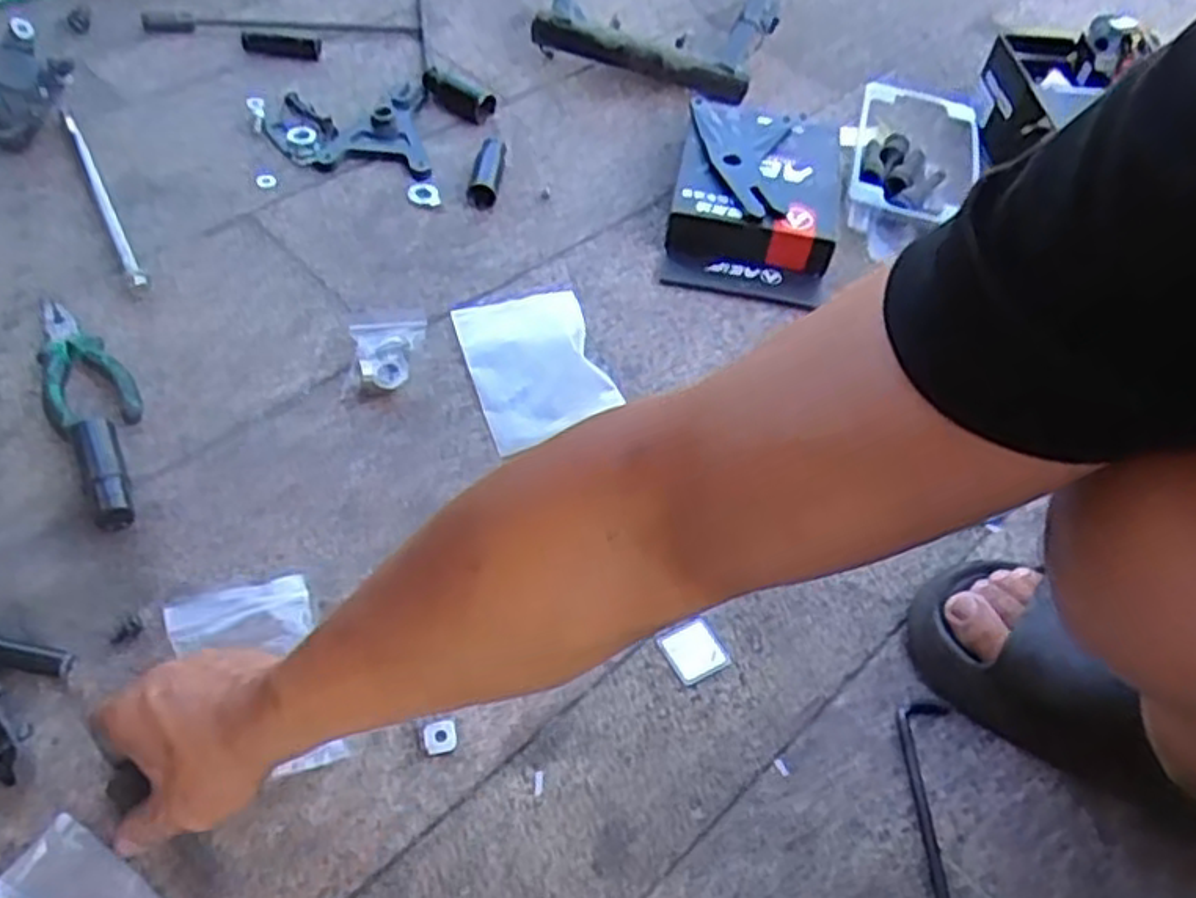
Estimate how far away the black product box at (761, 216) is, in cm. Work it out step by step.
Edge pixels: (770, 112), (735, 296)
True span parallel to the image plane ≈ 16.7 cm
Span in pixels = √((770 − 735)² + (296 − 112)²) = 187 px
Focal length ≈ 950 px
Depth = focal length × true span ÷ span in pixels = 950 × 16.7 ÷ 187 = 84.8 cm
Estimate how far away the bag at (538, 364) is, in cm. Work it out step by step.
Edge pixels: (477, 304), (540, 442)
True span parallel to the image plane ≈ 11.4 cm
Span in pixels = √((540 − 477)² + (442 − 304)²) = 152 px
Depth = focal length × true span ÷ span in pixels = 950 × 11.4 ÷ 152 = 71.2 cm
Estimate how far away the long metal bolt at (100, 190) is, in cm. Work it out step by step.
Edge pixels: (61, 111), (142, 288)
True span parallel to the image plane ≈ 16.0 cm
Span in pixels = √((142 − 61)² + (288 − 111)²) = 195 px
Depth = focal length × true span ÷ span in pixels = 950 × 16.0 ÷ 195 = 77.9 cm
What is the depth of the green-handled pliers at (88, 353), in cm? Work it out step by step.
Edge pixels: (61, 304), (61, 436)
True span parallel to the image plane ≈ 9.3 cm
Span in pixels = 436 − 304 = 132 px
Depth = focal length × true span ÷ span in pixels = 950 × 9.3 ÷ 132 = 66.9 cm
